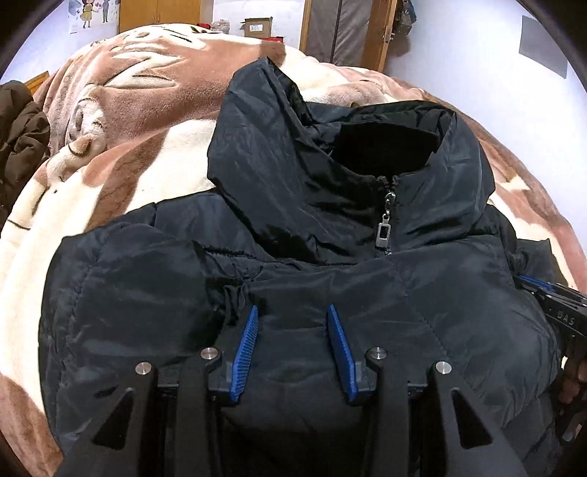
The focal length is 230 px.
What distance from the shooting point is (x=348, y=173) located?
145 millimetres

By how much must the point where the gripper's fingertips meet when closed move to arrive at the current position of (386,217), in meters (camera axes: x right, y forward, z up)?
(0.068, 0.017, 0.060)

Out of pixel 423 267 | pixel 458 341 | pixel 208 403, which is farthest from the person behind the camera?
pixel 423 267

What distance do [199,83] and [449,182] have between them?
14.95 inches

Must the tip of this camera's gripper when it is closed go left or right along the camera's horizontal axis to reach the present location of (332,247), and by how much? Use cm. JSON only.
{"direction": "right", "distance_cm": 2.7}

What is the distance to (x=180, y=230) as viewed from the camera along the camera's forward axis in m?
0.13

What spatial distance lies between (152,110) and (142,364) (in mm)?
373

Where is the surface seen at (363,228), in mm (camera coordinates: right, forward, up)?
(50, 147, 16)

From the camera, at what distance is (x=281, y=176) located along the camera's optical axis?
14.8 centimetres

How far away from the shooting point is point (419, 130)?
5.27 inches

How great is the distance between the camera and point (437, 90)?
3.813 feet

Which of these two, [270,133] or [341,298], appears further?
[270,133]

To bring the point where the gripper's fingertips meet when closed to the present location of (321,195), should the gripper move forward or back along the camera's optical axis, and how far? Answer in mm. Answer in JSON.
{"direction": "forward", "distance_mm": 20}

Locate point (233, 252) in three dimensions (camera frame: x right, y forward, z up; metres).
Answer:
(-0.032, 0.127, 0.000)

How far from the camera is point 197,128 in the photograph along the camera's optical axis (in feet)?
0.81

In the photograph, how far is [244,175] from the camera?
14.6cm

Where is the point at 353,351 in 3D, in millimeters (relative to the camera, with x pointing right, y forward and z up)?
(24, 77, -37)

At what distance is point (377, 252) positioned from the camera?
0.14m

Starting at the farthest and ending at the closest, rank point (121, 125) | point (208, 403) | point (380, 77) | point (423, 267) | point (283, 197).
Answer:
point (380, 77) → point (121, 125) → point (283, 197) → point (423, 267) → point (208, 403)

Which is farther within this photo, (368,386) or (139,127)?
(139,127)

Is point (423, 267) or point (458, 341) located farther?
point (423, 267)

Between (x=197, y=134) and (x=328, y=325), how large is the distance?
0.27 meters

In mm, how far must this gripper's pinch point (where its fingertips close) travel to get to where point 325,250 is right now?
44

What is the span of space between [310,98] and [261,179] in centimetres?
27.3

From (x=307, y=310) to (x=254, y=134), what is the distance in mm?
134

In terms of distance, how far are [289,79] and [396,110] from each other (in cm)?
13.9

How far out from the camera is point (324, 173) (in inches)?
5.94
